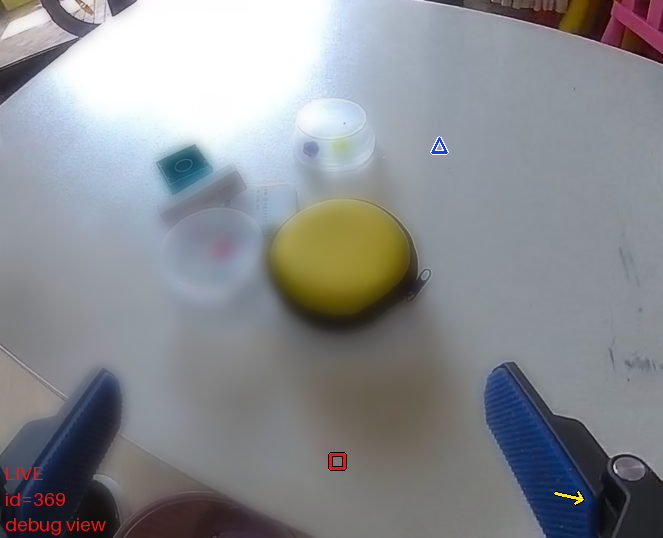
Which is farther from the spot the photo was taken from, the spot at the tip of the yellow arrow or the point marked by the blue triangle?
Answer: The point marked by the blue triangle
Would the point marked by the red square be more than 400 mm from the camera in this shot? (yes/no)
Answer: No
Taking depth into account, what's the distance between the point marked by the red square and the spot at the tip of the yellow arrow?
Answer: 153 mm
